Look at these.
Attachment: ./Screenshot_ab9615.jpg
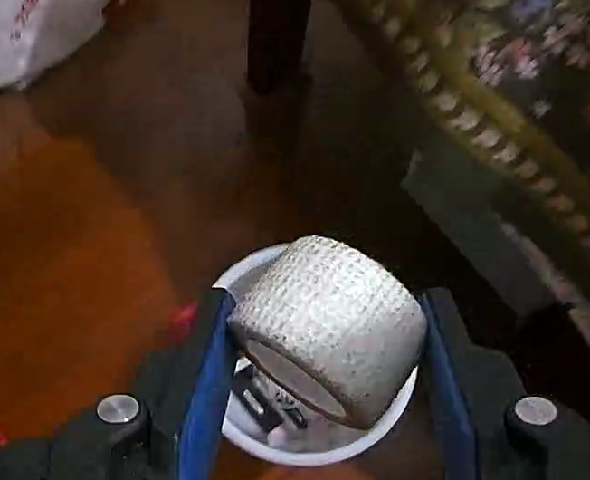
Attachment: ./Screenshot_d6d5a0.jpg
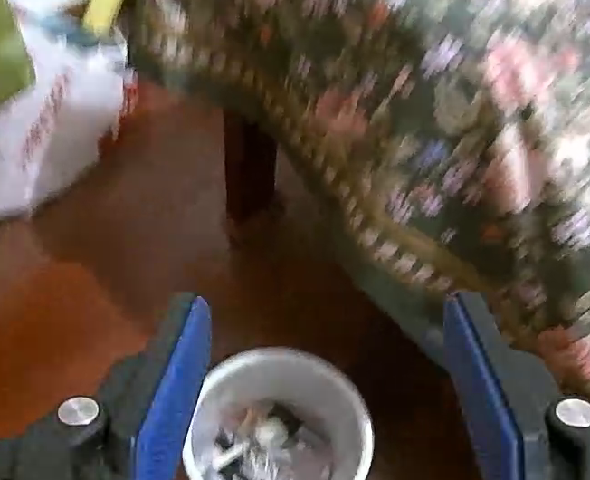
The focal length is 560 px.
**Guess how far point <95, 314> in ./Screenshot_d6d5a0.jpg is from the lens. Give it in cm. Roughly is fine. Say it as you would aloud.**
Seventy-five centimetres

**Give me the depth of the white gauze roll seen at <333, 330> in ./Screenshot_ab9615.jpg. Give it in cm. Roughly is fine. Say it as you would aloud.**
Nine centimetres

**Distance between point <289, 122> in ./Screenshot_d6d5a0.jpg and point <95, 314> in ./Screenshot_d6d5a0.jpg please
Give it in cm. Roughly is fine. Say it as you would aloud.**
Forty-four centimetres

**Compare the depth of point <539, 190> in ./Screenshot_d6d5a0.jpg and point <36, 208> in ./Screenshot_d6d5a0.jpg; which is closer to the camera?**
Point <539, 190> in ./Screenshot_d6d5a0.jpg

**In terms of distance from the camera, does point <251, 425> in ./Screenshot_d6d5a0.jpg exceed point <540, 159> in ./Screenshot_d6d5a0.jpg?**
Yes

